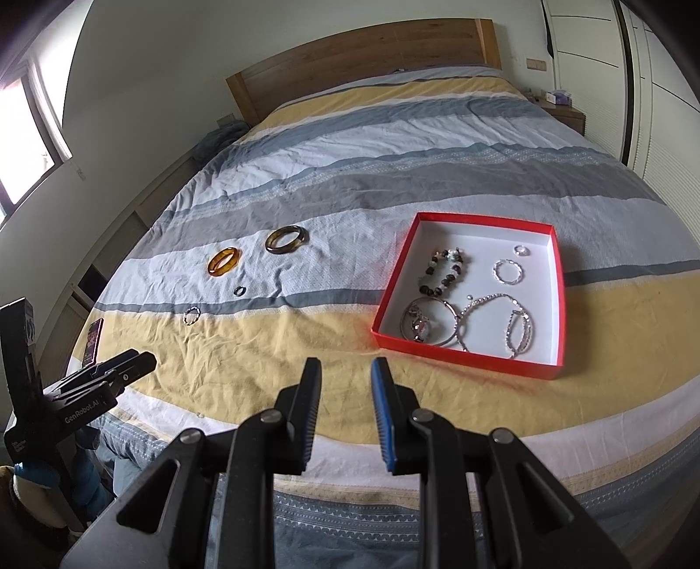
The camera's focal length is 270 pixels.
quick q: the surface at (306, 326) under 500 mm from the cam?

Yes

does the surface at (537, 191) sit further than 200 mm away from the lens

Yes

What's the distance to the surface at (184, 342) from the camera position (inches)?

15.5

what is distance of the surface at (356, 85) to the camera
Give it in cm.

114.5

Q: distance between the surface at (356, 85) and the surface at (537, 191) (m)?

1.262

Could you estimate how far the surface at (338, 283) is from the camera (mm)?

370

